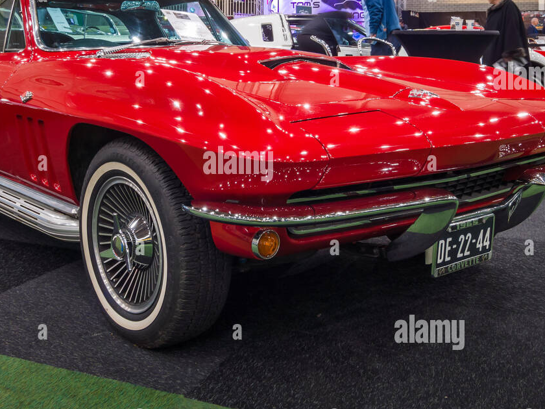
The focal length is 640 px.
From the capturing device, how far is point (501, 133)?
2.13 metres

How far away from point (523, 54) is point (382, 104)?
516cm

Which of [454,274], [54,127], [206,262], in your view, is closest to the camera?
[206,262]

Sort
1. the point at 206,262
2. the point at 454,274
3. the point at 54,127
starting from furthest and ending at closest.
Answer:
1. the point at 454,274
2. the point at 54,127
3. the point at 206,262

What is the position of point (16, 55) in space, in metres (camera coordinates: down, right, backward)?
(-0.67, -1.15, -2.81)

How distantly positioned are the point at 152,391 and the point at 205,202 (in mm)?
582

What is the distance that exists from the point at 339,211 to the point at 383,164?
185 mm

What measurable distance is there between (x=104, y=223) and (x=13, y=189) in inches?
28.8

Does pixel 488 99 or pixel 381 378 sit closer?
pixel 381 378

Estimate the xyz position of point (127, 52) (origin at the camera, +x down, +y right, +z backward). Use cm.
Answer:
(-60, -58, -252)

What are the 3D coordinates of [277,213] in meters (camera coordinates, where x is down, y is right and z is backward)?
(0.02, 0.01, -1.76)

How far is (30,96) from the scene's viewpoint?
248 centimetres

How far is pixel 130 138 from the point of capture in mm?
2070

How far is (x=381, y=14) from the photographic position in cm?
649

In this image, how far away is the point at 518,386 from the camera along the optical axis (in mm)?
1963

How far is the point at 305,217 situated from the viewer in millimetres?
1764

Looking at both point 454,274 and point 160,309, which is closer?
point 160,309

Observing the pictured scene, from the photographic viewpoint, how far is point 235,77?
85.0 inches

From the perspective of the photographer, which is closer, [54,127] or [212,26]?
[54,127]

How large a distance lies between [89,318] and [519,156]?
165cm

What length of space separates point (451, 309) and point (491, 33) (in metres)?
4.03

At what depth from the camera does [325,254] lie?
286cm

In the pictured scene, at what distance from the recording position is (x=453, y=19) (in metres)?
10.6
